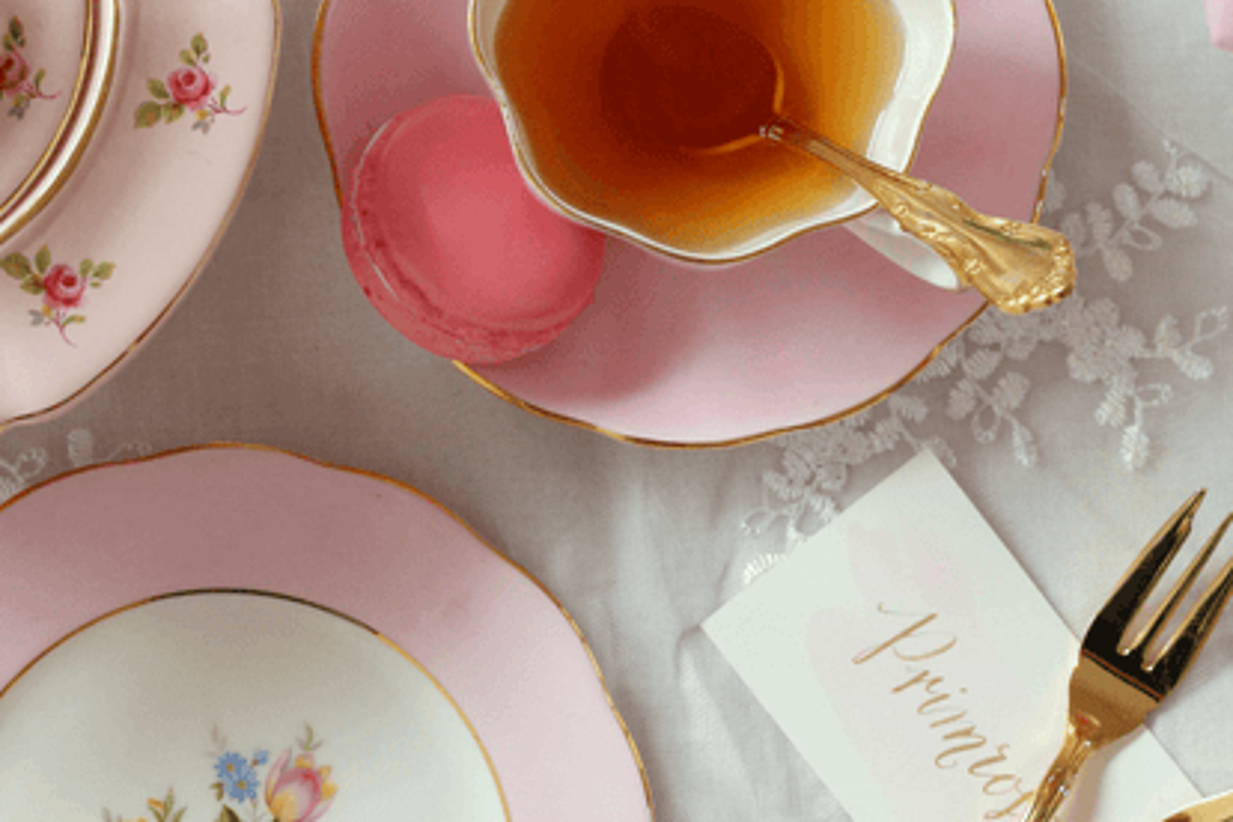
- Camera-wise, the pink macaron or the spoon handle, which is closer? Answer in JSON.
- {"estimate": "spoon handle"}
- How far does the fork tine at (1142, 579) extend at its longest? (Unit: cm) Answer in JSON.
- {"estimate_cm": 4}
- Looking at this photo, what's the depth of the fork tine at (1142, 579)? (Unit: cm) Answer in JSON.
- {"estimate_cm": 32}
